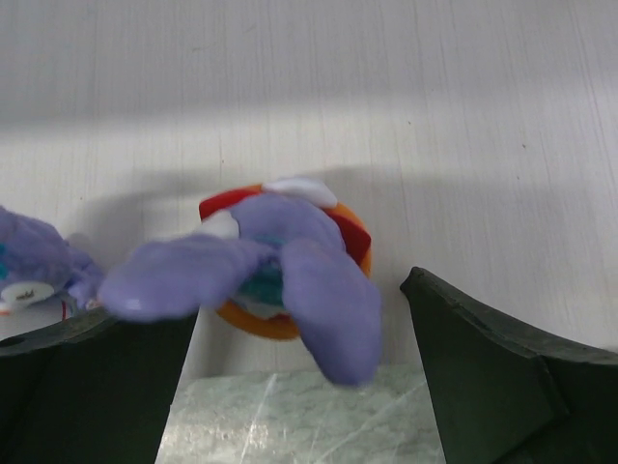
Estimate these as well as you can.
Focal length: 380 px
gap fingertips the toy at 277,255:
64 mm.
